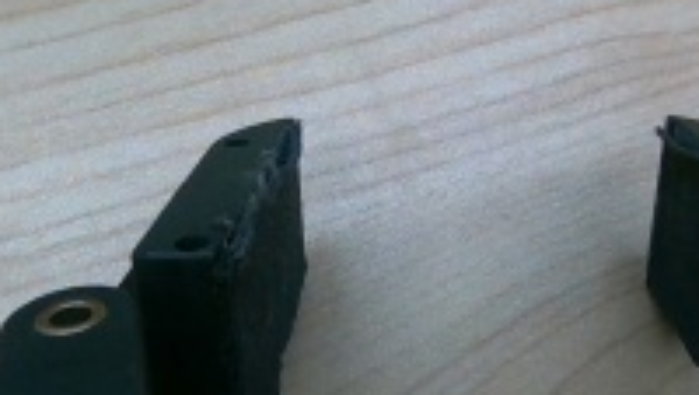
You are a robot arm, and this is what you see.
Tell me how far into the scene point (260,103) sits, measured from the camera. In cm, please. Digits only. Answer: 11.9
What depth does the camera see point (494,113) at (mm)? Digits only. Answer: 115
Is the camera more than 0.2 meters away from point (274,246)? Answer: No.
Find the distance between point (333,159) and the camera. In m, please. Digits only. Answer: 0.114
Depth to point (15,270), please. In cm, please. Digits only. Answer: 11.0
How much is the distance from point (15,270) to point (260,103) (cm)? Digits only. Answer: 4.2
